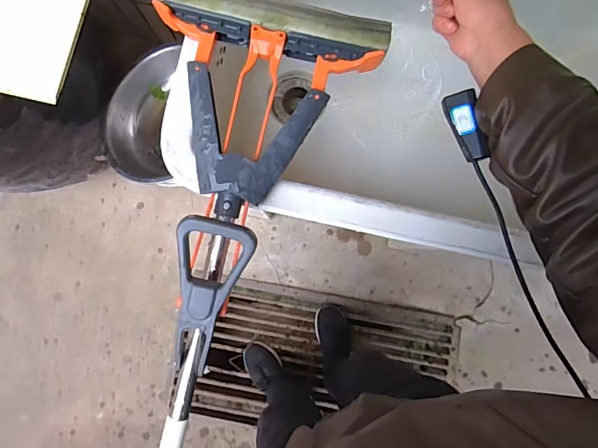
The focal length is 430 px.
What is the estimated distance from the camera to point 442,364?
142.4cm

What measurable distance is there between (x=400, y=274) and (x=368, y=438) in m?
1.130

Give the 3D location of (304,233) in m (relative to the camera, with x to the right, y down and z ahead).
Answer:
(0.014, 0.021, 1.368)

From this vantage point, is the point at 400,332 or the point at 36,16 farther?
the point at 400,332

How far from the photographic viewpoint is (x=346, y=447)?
295 mm

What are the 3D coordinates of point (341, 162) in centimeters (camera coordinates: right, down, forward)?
(7.2, -11.1, 74.2)

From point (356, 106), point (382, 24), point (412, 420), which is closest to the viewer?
point (412, 420)

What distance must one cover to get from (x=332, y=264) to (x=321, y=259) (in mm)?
42

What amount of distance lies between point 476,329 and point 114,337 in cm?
114.1

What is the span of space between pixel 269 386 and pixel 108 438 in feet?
1.757

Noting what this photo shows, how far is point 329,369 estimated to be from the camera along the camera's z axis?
1280 millimetres

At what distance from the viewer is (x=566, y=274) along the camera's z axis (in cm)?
33.8

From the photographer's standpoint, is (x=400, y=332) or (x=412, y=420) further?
(x=400, y=332)

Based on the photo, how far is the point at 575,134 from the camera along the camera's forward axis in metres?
0.345

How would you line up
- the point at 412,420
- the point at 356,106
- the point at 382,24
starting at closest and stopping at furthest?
the point at 412,420, the point at 382,24, the point at 356,106

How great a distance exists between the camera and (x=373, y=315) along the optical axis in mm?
1407

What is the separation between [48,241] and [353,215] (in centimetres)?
121.5

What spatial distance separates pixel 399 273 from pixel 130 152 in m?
0.879

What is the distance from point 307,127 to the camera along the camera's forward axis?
501 mm

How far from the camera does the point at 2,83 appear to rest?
55.4cm

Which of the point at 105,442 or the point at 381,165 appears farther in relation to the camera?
the point at 105,442

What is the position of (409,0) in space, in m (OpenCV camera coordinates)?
(0.181, -0.371, 0.681)

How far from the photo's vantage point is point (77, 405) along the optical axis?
1.386 metres
